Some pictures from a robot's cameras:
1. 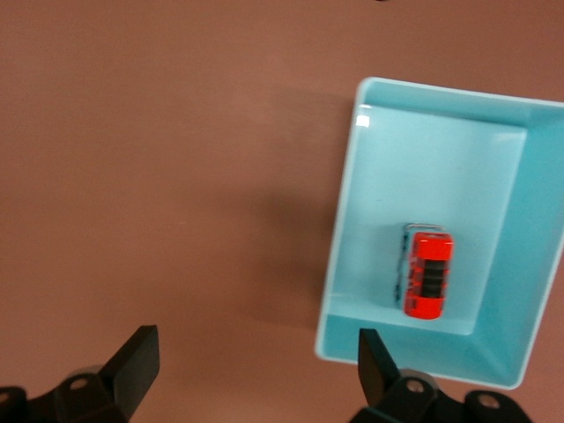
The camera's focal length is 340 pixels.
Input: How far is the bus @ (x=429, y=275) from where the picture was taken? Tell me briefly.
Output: Close to 42.0 centimetres.
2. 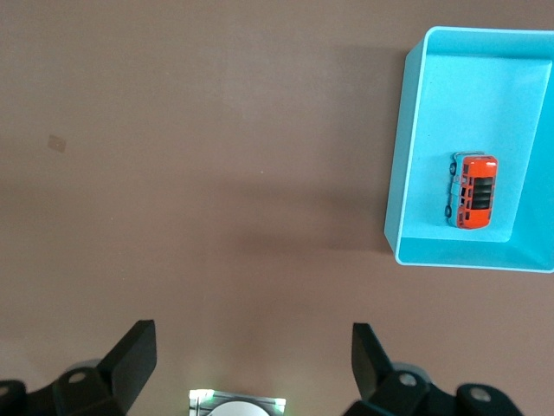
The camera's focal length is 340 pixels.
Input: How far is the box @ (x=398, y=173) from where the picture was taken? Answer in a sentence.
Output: I'd estimate 50.9 centimetres.
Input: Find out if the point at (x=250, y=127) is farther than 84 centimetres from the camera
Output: no
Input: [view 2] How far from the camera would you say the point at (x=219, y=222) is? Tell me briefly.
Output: Approximately 59.2 centimetres.
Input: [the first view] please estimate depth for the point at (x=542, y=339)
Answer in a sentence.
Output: It's about 48.6 centimetres away.
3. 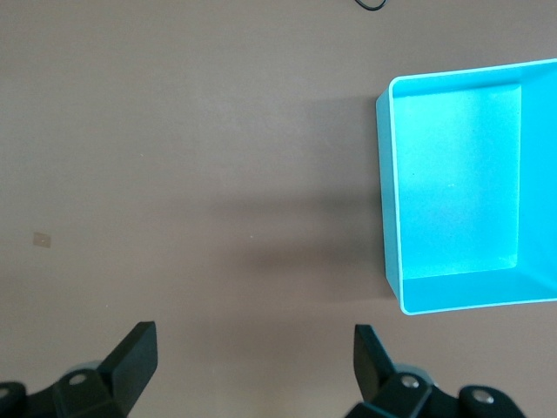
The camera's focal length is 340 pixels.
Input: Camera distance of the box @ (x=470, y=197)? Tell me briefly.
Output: 54.1 centimetres from the camera.
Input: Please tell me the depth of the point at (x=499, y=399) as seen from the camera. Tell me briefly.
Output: Somewhere near 9.4 centimetres.
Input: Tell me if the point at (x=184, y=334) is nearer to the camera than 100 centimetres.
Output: yes
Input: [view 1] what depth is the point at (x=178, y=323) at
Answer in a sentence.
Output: The camera is 51.7 centimetres from the point at (x=178, y=323).
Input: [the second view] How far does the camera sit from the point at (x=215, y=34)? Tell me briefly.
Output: 51.7 centimetres.
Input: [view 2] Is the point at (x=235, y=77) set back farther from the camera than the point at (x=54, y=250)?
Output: no
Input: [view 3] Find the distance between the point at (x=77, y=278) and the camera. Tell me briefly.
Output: Maybe 57.4 centimetres.
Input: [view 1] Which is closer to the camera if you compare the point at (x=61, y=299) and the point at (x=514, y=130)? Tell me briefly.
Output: Going with the point at (x=514, y=130).
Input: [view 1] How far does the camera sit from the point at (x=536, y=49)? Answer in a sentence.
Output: That's 42.0 centimetres.
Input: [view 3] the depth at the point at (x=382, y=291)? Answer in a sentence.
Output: I'd estimate 57.2 centimetres.
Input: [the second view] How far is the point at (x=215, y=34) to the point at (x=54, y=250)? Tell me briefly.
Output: Looks like 48.2 centimetres.
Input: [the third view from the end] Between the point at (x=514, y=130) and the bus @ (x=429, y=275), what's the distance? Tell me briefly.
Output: Roughly 21.9 centimetres in a straight line.
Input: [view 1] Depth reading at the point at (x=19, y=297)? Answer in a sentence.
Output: It's about 52.7 centimetres away.
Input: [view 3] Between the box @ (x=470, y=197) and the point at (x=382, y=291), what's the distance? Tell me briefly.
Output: About 21.0 centimetres, straight-line.
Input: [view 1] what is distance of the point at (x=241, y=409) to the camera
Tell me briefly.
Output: Depth: 53.7 centimetres.
